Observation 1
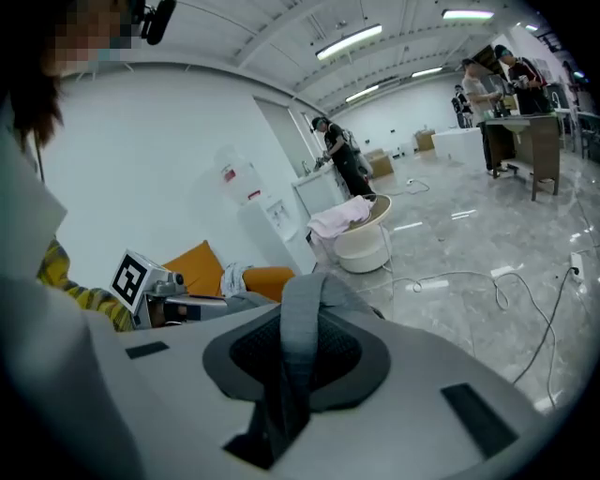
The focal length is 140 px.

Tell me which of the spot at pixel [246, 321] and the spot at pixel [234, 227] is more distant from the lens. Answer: The spot at pixel [234, 227].
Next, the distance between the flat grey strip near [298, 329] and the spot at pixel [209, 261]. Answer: 0.864 m.
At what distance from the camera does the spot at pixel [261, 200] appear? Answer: 0.975 m.
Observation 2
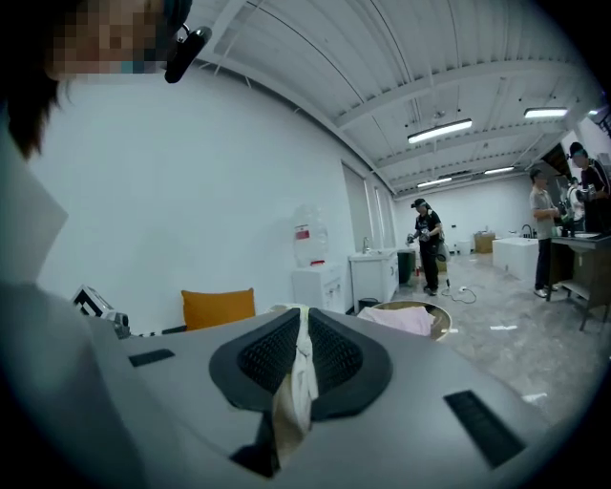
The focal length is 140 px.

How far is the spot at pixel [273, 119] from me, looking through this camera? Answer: 1.218 m.
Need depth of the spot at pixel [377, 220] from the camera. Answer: 3.441 m.
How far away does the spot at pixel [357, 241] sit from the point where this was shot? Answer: 2.378 m.
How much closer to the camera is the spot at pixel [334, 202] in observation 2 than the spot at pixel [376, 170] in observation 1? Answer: 1.419 m.
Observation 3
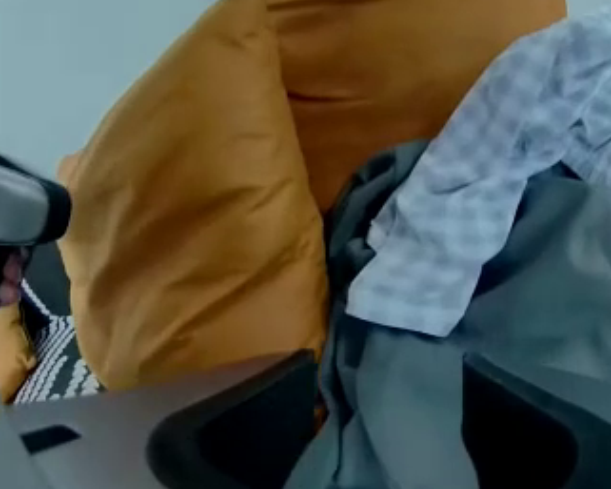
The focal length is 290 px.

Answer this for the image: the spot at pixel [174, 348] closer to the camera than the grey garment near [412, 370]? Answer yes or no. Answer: No.
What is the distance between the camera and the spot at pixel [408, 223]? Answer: 0.191 m.
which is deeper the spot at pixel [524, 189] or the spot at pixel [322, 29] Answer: The spot at pixel [322, 29].
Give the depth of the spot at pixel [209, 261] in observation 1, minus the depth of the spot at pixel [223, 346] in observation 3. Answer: 0.546 m.
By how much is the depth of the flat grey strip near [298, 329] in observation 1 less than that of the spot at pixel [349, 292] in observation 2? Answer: 1.697 m.
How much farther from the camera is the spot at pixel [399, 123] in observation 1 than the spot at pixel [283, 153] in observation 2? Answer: 2.222 m.
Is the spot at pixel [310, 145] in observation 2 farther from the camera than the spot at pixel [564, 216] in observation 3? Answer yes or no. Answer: Yes.
